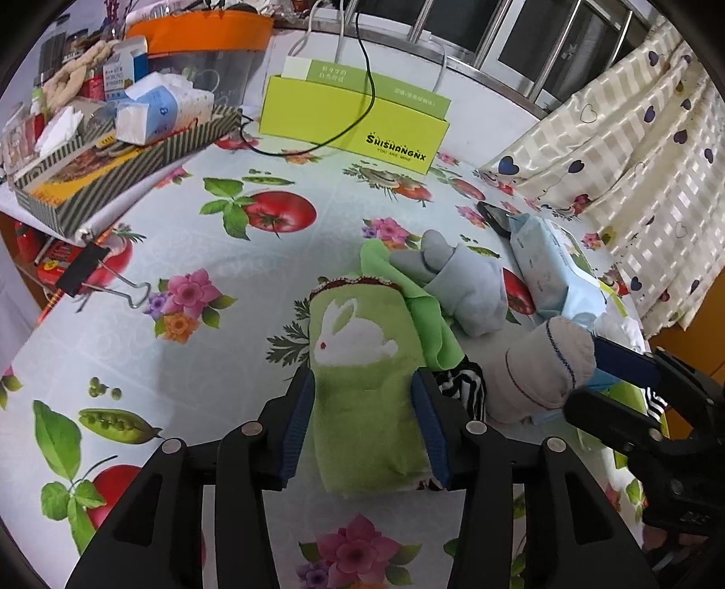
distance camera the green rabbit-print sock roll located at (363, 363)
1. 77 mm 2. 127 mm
2.
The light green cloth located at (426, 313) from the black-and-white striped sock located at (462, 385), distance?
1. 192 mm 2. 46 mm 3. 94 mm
2.
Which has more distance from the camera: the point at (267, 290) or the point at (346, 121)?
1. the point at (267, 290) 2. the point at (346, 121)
2.
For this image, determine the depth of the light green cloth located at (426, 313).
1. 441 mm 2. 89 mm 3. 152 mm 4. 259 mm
3.
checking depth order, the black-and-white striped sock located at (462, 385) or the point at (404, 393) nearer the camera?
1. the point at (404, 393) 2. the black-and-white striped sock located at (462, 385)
1.
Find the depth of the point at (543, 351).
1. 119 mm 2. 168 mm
1.
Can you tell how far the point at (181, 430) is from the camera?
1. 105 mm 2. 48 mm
1.
